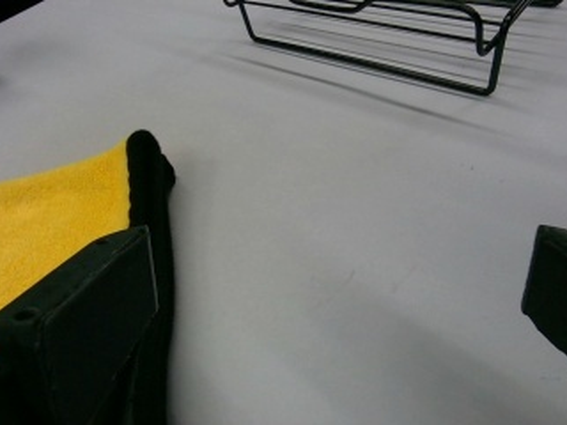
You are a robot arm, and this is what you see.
Determine whether the spot at pixel (332, 202) is located at a distance greater than 0.1 m from the camera. Write 1 for yes and 0 for no.
=> 1
Find the distance between the spot at pixel (98, 224) and the camera.
=> 0.204 m.
Check: the spot at pixel (505, 284) nearer than 0.3 m to camera? Write 1 for yes and 0 for no.
=> 1
which of the spot at pixel (415, 183) and the spot at pixel (188, 130) does the camera see from farther away
=> The spot at pixel (188, 130).
how far away is the spot at pixel (415, 404) from the camera in this shot
=> 0.126 m.
Are the camera and the spot at pixel (169, 91) separated by more than 0.4 m? Write 1 for yes and 0 for no.
=> 0
